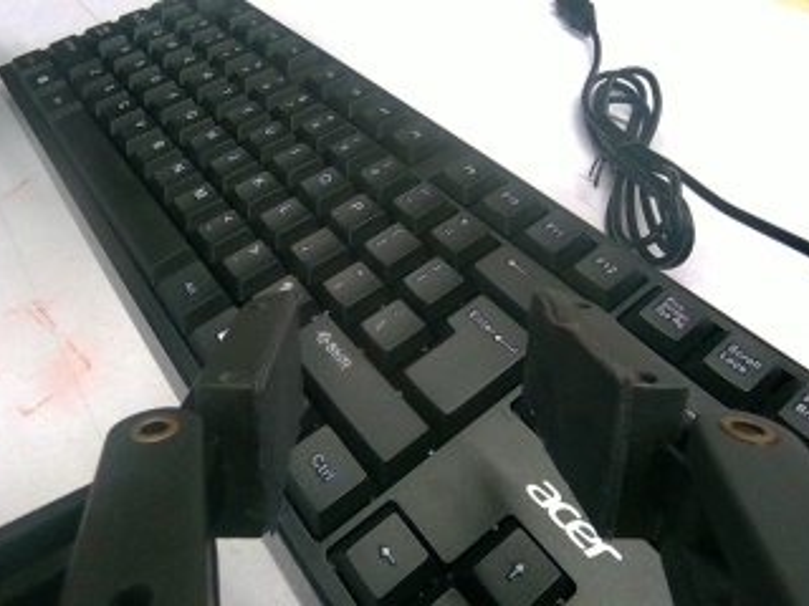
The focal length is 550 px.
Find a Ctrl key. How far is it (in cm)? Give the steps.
Position in the image: (327, 475)
Opposite edges: (295, 501), (352, 460)
Span in pixels = sqrt((352 - 295)^2 + (501 - 460)^2) = 70 px
Real span ≈ 1.6 cm
Distance from the camera = focal length * real span / span in pixels = 550 * 1.6 / 70 = 12.6 cm
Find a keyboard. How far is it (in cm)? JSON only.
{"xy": [264, 180], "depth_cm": 19.3}
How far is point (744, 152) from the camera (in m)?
0.22
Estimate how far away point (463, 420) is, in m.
0.14
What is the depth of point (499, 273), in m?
0.16
